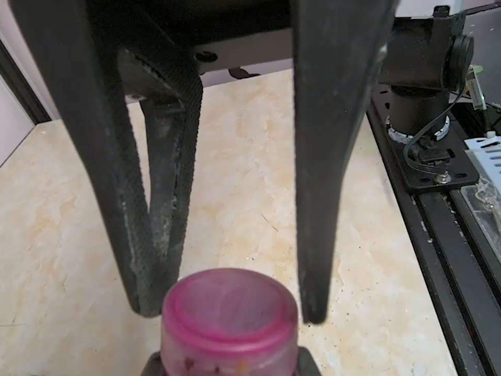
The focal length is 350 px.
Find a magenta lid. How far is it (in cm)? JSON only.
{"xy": [231, 311], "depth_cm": 8.0}
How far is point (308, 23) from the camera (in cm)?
6.1
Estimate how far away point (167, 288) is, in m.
0.095
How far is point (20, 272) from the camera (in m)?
0.466
